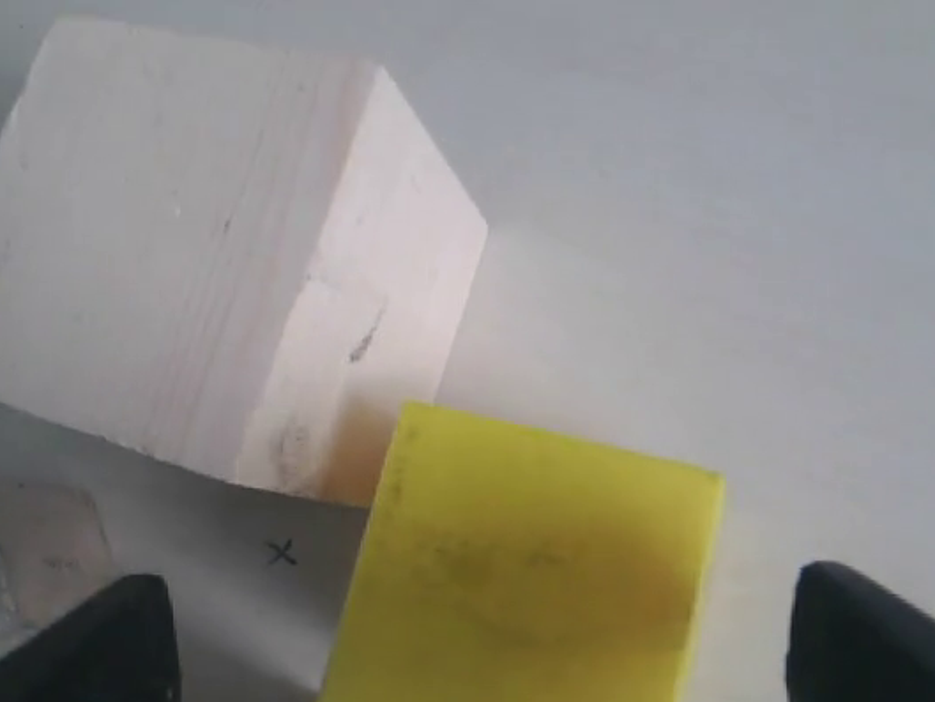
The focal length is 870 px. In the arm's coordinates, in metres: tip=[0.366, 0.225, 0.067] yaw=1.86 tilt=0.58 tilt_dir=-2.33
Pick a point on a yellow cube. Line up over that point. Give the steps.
Yellow cube: pixel (513, 649)
Where the gripper would land: (529, 614)
Offset right in the picture ≈ -0.003 m
Offset up in the picture ≈ -0.005 m
Picture right, in the arm's axes = (cos(yaw), sin(yaw)) = (cos(1.86), sin(1.86)) = (-0.285, 0.958)
Picture up, in the arm's axes = (-sin(yaw), cos(yaw)) = (-0.958, -0.285)
Move = offset right × picture right + offset up × picture up = -0.003 × (-0.285, 0.958) + (-0.005) × (-0.958, -0.285) = (0.006, -0.001) m
Target = tip + move = (0.366, 0.225) + (0.006, -0.001) = (0.372, 0.224) m
Length of the move = √(0.006² + (-0.001)²) = 0.006 m
Already lined up (within 0.02 m)? 0.006 < 0.02, so yes
